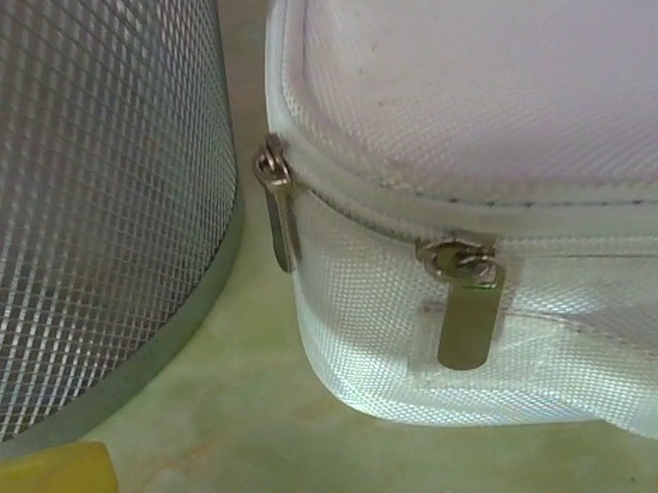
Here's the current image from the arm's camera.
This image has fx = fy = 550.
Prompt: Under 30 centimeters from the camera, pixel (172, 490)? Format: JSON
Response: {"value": true}

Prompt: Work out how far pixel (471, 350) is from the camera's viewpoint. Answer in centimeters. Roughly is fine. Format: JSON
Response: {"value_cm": 11}

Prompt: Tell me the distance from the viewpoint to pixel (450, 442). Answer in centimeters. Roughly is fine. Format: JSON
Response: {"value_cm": 15}

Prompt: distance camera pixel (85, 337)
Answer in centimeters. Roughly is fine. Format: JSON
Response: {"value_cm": 14}

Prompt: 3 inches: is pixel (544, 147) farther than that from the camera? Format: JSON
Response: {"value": true}

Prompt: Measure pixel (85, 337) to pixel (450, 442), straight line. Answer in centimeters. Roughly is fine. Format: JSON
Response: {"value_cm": 10}

